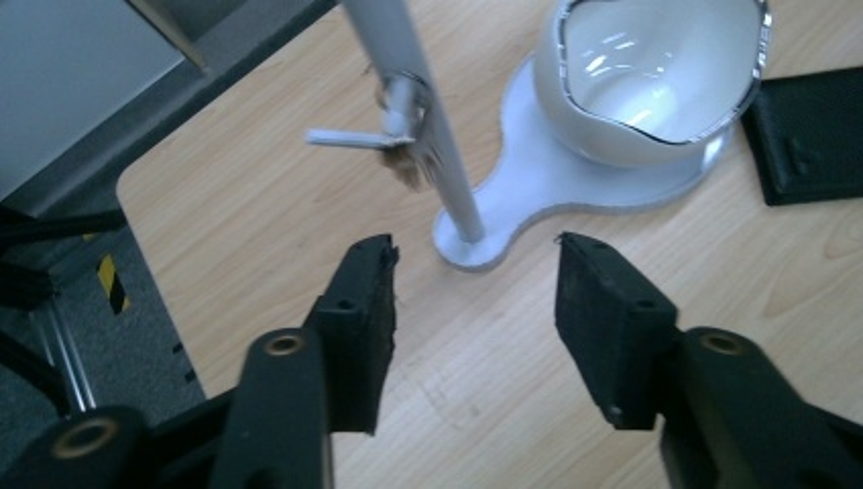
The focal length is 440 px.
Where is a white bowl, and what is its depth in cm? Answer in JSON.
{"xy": [648, 66], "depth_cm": 33.1}
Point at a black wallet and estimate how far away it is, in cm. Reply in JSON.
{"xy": [800, 119], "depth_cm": 30.1}
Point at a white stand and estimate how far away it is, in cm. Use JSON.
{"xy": [544, 182], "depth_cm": 33.0}
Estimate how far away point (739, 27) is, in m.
0.27
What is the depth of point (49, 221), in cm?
112.7
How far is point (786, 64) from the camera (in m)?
0.33
